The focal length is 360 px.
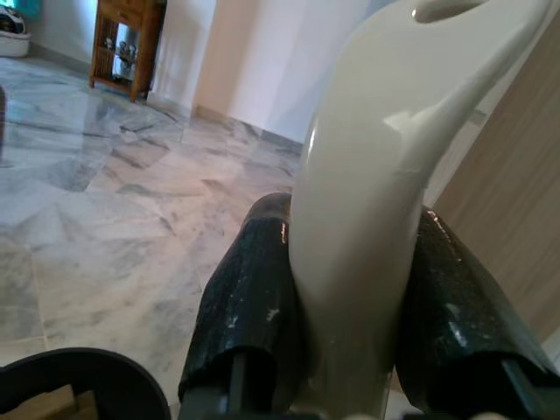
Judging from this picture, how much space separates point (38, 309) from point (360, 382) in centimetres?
105.1

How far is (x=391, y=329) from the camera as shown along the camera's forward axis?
61 millimetres

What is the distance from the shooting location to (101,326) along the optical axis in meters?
0.899

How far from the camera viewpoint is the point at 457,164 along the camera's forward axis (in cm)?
79.6

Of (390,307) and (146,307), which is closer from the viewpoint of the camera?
(390,307)

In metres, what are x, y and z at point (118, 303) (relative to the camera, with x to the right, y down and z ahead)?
(-0.451, 0.272, 0.987)

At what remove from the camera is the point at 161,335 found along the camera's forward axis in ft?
3.087

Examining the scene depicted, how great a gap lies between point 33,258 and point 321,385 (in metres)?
1.206

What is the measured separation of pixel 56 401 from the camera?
20.87 inches

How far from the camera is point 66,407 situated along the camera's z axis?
535 mm

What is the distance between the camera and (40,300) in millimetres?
909

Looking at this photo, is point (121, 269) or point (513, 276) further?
point (121, 269)

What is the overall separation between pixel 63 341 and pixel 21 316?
4.96 inches

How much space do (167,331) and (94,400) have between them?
0.391 meters

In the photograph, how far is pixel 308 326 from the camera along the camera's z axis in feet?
0.205

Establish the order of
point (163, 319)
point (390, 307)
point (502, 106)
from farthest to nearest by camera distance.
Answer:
point (163, 319) → point (502, 106) → point (390, 307)

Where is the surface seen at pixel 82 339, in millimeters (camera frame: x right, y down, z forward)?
(-477, 322, 853)

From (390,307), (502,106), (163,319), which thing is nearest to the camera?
(390,307)

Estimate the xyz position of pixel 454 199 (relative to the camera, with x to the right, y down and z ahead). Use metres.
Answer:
(0.390, -0.015, 0.792)

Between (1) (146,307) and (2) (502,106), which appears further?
(1) (146,307)

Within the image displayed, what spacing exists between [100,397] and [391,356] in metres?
0.659

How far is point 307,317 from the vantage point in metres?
0.062

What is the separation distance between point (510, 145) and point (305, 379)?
2.800 feet
